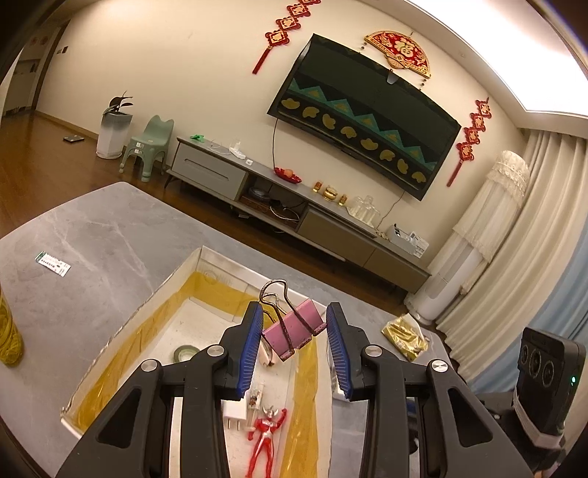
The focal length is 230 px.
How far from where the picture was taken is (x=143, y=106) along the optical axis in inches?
59.81

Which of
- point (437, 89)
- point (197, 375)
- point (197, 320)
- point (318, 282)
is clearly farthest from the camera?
point (437, 89)

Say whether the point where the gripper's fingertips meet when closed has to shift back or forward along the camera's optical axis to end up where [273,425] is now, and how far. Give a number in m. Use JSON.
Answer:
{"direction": "forward", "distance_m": 0.107}

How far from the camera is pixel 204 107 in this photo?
1547 millimetres

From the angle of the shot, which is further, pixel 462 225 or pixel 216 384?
pixel 462 225

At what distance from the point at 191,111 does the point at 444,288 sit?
104.82 inches

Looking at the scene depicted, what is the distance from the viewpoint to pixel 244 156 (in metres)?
1.602

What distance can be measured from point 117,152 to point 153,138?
54.2 centimetres

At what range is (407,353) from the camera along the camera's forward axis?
0.506 metres

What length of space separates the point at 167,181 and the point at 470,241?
2510 mm

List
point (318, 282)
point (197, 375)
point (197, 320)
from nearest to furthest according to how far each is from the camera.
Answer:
point (197, 375)
point (197, 320)
point (318, 282)

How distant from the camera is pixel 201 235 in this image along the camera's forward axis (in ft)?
1.825

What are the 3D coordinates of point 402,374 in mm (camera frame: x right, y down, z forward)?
(37, 42, 62)

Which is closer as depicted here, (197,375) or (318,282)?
(197,375)

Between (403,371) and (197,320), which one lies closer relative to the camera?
(403,371)

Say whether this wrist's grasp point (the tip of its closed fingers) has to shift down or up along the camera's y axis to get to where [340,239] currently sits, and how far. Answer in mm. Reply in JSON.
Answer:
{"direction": "up", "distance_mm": 108}

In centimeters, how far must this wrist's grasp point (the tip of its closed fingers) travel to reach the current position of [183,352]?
24.7

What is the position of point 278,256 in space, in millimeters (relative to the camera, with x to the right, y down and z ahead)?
(-111, 49, 1591)

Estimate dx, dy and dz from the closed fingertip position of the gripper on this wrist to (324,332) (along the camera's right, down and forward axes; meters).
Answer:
(0.045, 0.086, 0.181)

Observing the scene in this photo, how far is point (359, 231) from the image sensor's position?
157.8cm

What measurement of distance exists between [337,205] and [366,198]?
0.795ft

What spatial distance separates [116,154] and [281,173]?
170.0cm

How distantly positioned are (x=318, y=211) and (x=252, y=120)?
93.3cm

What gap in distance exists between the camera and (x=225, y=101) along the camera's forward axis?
152.6 cm

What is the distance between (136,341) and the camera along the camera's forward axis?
19.3cm

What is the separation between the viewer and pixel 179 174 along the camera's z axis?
4.990ft

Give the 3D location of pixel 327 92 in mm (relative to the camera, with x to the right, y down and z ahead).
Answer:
(252, -1157, 1359)
